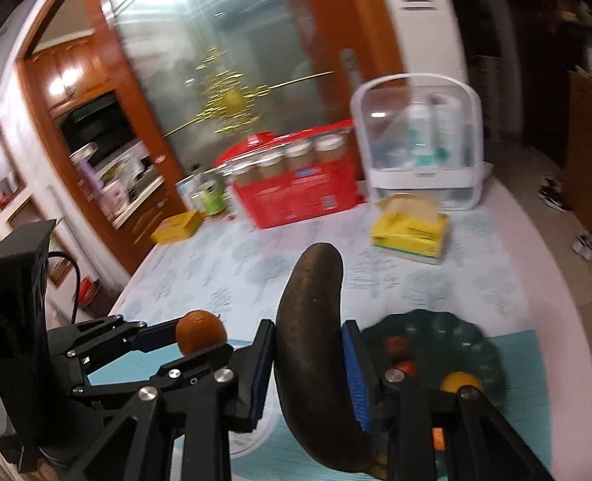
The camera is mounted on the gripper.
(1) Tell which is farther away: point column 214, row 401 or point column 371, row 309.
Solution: point column 371, row 309
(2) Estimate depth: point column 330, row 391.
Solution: about 3.6 inches
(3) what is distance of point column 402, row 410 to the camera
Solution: about 2.2 inches
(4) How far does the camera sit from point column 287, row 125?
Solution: about 28.2 inches
